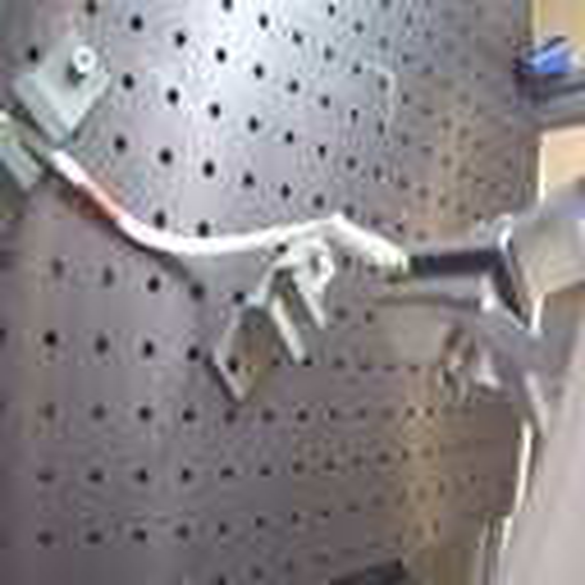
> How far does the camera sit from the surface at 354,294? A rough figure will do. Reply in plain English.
Maybe 31 cm.
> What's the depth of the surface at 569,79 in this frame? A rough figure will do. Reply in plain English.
Its depth is about 43 cm.
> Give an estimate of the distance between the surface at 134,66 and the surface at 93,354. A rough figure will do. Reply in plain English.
Estimated: 11 cm.
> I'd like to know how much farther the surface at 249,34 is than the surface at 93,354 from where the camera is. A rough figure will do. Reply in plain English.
The surface at 249,34 sits 4 cm further back.
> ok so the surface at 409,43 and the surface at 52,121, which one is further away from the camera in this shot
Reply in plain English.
The surface at 409,43 sits farther back.
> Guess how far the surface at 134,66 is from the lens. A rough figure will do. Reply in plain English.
Roughly 22 cm from the viewpoint.
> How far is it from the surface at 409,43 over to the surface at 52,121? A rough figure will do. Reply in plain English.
26 cm
